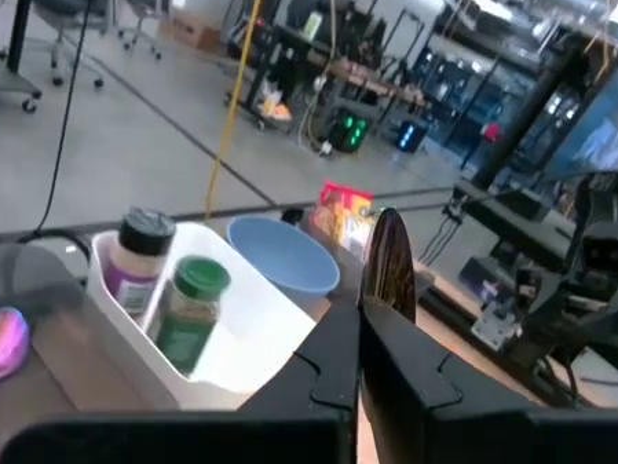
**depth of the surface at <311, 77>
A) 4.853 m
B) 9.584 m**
A

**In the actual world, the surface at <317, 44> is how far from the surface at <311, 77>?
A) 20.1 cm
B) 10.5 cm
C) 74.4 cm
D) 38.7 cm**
D

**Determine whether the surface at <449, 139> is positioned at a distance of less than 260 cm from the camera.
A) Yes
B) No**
B

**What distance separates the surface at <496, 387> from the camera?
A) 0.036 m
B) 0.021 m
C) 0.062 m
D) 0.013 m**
C

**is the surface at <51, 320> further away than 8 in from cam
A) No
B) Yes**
B

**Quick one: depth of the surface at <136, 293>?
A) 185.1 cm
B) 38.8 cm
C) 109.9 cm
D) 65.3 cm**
B

